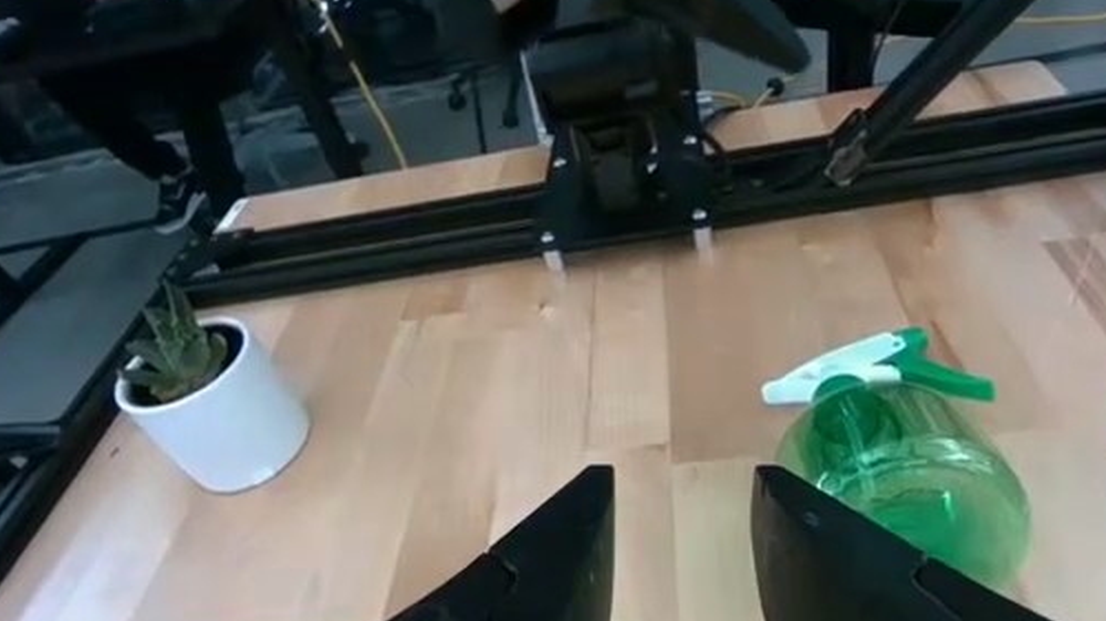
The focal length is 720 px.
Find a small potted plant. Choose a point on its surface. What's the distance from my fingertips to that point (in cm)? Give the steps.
Where the fingertips would meet: at (681, 497), depth ~ 11.0 cm
Small potted plant: at (206, 398), depth ~ 37.3 cm
Forward = object depth - fingertip depth = 37.3 - 11.0 = 26.3 cm
Right of the fingertips ~ -22.4 cm
Down from the fingertips ~ -0.5 cm
Total distance = sqrt(forward**2 + right**2 + down**2) = sqrt(26.3**2 + (-22.4)**2 + (-0.5)**2) = 34.5 cm
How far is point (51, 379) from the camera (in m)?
2.085
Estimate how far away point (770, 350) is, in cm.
41.5
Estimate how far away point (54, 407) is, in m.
1.979
